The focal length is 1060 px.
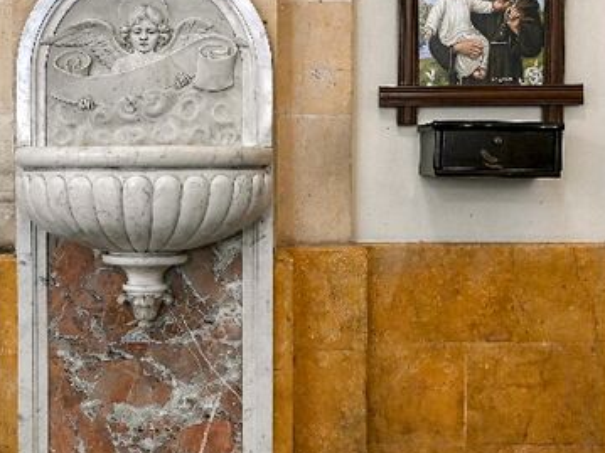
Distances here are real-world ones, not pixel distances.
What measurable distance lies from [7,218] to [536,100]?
5.08 feet

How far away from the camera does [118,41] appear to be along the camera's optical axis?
8.57 ft

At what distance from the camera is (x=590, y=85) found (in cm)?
323

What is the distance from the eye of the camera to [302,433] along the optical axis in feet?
9.74

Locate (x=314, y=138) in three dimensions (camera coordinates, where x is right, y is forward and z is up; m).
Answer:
(0.03, 2.94, 0.24)

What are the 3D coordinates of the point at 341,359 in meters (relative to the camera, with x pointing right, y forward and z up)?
(0.10, 2.97, -0.36)

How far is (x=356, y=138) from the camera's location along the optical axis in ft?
10.3

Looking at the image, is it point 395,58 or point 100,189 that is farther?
point 395,58

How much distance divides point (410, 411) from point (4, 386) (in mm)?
1183

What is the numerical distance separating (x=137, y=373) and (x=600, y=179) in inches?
58.4

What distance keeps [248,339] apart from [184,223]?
45 centimetres

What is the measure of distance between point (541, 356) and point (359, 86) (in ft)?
3.08

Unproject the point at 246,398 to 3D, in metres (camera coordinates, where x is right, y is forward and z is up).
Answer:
(-0.15, 2.77, -0.44)

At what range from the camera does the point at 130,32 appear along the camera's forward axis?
2.60 metres

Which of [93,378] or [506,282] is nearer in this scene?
[93,378]

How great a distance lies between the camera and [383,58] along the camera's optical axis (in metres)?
3.15

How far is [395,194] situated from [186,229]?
887 millimetres

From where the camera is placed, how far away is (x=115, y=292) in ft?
8.86

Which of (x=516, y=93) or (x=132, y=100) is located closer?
(x=132, y=100)

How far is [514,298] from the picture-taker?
320 centimetres

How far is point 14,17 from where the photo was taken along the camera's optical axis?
2.61 metres
